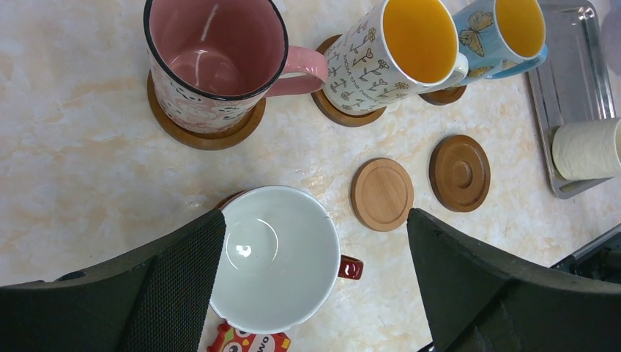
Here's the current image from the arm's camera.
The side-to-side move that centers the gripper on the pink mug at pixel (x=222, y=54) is 0.088 m left.
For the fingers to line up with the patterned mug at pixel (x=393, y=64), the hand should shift 0.062 m right.
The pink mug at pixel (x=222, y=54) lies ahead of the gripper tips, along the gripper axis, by 0.199 m.
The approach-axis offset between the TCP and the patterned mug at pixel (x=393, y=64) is 0.149 m.
